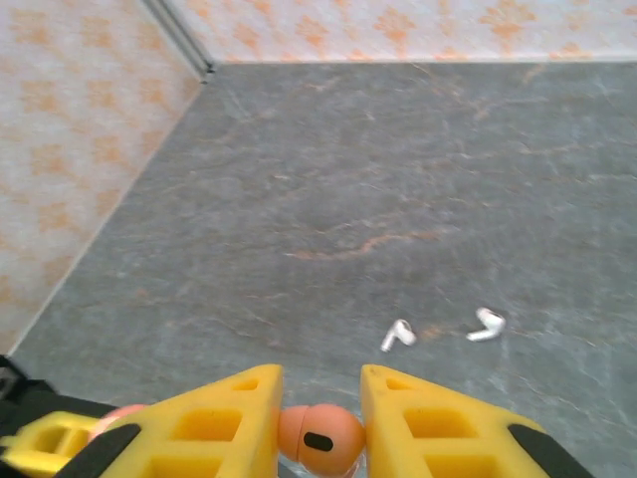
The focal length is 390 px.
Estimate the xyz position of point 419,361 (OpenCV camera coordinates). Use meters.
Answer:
(0.085, 0.110, 0.339)

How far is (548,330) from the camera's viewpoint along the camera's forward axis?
31.2 cm

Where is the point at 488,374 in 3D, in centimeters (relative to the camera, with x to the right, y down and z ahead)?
(13.4, 11.3, 31.3)

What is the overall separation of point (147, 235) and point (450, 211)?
1.398 feet

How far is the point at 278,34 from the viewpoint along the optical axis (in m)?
0.640

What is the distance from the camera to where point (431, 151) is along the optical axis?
0.445 m

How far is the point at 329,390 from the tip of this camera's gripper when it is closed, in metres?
0.284

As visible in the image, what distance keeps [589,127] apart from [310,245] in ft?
1.019

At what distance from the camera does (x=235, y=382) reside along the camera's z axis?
0.261 ft

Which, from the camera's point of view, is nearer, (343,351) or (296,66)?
(343,351)

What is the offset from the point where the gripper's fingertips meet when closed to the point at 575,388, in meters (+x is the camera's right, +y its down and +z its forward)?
(0.188, 0.078, 0.193)

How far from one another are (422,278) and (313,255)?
0.126m

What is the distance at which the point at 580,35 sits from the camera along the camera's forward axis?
42.8cm

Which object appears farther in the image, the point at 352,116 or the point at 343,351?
the point at 352,116

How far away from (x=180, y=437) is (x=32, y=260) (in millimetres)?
725

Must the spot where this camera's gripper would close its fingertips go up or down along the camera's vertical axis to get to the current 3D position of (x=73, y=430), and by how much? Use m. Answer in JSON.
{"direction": "down", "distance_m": 0.041}

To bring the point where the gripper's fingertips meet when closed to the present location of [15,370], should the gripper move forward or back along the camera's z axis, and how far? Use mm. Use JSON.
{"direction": "forward", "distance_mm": 86}

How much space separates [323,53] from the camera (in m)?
0.627

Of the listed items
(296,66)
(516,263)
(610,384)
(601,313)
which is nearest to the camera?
(610,384)

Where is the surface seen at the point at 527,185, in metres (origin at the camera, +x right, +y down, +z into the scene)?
(0.201, -0.049, 0.379)

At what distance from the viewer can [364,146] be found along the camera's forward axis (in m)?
0.488

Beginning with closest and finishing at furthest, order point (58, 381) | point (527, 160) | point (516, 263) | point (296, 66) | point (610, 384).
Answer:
point (610, 384) → point (516, 263) → point (527, 160) → point (58, 381) → point (296, 66)

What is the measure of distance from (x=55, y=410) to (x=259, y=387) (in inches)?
5.09

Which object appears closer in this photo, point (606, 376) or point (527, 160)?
point (606, 376)

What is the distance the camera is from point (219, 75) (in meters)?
0.723

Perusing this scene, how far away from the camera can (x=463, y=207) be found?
0.395 m

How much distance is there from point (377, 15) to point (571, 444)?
52.3cm
